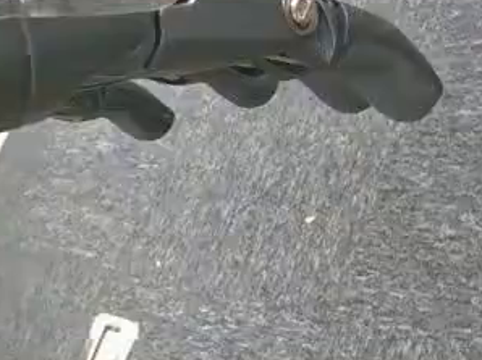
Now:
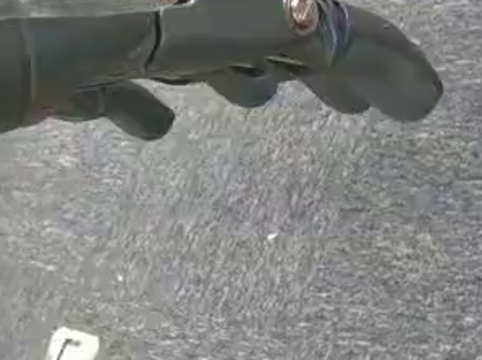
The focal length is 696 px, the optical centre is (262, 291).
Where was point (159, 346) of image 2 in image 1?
[198, 331]
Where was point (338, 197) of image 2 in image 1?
[378, 178]
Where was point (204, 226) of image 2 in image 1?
[242, 210]
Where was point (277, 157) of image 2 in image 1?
[314, 138]
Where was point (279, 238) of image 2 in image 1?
[317, 220]
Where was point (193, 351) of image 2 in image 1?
[231, 336]
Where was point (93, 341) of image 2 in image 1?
[132, 327]
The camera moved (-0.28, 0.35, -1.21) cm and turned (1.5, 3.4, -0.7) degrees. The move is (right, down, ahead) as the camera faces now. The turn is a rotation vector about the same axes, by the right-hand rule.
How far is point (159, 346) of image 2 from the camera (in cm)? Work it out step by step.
Same point in image 1: (198, 331)
Lens distortion: small
Corrected for the turn = (198, 331) rotated by (-1.5, -3.4, 0.7) degrees = (155, 349)
Disparity in x = 155 − 159 = -4 px, too small to triangulate
Depth by eye ≈ 88.4 cm
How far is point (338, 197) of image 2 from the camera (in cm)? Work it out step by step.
Same point in image 1: (378, 178)
Lens distortion: small
Corrected for the turn = (378, 178) rotated by (-1.5, -3.4, 0.7) degrees = (337, 199)
Disparity in y = 199 − 197 = 2 px, too small to triangulate
Depth by eye ≈ 79.7 cm
